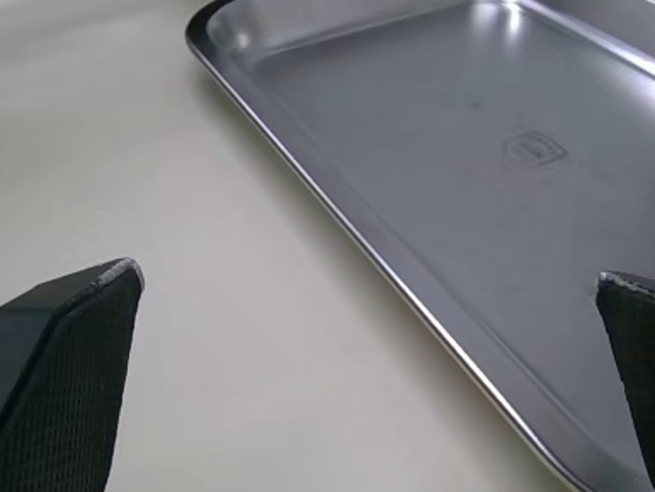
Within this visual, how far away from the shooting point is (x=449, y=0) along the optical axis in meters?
0.361

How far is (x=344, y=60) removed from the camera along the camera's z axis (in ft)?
1.062

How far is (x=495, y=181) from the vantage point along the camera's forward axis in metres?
0.251

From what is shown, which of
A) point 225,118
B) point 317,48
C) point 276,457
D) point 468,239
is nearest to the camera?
point 276,457

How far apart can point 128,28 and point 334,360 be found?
0.254m

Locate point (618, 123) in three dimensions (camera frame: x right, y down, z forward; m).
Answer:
(0.122, -0.051, 0.277)

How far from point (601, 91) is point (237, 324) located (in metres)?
0.200

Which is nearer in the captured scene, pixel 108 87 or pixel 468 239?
pixel 468 239

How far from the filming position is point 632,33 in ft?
1.059

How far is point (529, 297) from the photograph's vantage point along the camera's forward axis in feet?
0.679

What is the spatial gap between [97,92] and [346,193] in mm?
159

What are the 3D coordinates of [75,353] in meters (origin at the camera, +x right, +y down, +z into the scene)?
(-0.029, 0.012, 0.076)

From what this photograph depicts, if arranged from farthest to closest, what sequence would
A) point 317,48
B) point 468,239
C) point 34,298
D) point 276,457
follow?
point 317,48 > point 468,239 > point 276,457 > point 34,298

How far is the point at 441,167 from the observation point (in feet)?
0.848

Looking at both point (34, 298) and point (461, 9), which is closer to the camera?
point (34, 298)

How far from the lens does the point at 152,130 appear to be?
28.6 cm

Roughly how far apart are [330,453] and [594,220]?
0.128 meters

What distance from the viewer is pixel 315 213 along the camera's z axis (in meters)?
0.240

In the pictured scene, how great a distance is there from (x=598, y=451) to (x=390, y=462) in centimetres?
5.0

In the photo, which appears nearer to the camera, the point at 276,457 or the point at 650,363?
the point at 650,363

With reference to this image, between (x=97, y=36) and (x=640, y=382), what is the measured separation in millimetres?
340

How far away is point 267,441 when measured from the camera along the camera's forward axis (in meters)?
0.172

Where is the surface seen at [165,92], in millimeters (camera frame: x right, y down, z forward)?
(-75, -71, 309)
